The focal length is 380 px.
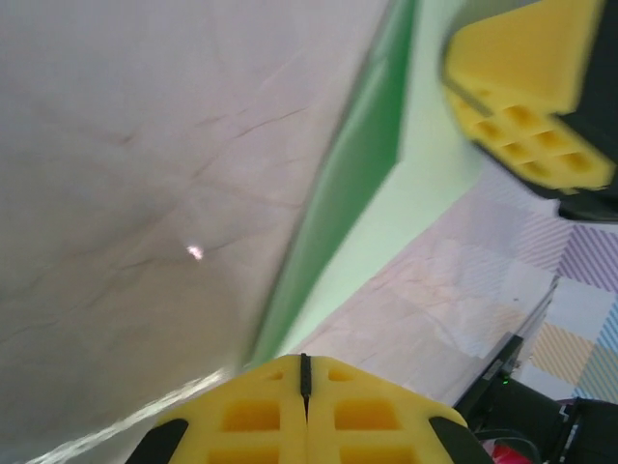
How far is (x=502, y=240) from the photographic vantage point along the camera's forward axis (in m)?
0.260

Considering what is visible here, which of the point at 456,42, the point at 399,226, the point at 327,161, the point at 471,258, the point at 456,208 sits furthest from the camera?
the point at 471,258

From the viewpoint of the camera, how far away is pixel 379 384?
2.93 inches

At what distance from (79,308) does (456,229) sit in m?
0.167

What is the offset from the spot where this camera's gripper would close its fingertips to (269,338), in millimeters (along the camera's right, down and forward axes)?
(-10, -6, 13)

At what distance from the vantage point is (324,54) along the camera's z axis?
0.281 ft

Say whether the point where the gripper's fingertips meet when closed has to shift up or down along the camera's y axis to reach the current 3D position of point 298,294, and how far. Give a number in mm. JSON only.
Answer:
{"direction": "up", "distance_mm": 18}

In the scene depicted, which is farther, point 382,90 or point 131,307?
point 382,90

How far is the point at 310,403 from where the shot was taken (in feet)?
0.223

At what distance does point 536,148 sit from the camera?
0.410 feet

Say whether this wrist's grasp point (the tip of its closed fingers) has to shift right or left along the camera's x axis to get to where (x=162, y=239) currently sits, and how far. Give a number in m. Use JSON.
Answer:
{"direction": "left", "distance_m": 0.027}

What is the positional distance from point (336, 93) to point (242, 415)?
0.245 feet

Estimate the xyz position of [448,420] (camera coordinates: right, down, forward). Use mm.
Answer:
(24, 31, 62)

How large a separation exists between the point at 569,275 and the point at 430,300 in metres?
0.529

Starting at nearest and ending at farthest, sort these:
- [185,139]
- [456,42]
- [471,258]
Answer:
[185,139], [456,42], [471,258]

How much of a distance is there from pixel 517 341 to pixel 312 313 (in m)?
0.423

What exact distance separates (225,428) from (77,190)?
0.047 metres

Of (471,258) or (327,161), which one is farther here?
(471,258)

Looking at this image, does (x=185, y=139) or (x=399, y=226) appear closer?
(x=185, y=139)

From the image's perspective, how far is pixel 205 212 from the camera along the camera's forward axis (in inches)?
3.01

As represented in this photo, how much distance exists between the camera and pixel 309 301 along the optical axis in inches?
4.47

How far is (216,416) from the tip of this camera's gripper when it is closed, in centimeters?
3.2

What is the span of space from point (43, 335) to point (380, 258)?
4.11 inches

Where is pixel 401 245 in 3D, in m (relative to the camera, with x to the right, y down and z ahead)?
(0.038, 0.005, 0.147)

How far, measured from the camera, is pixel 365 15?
0.091 metres

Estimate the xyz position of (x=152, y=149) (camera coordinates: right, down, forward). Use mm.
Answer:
(-26, -14, 64)

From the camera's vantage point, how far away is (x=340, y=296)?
0.126 metres
